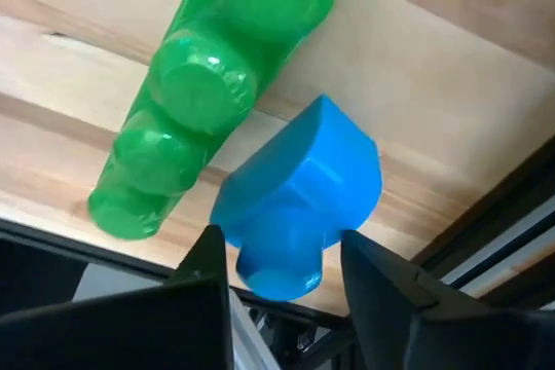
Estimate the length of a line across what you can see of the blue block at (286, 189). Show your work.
Physical span ≈ 4.4 cm
Endpoints: (252, 155), (338, 241)
Span in the image = √((338 − 252)² + (241 − 155)²) = 122 px
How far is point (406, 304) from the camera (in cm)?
6.5
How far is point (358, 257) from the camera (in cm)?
9.1
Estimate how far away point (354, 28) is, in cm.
10.2
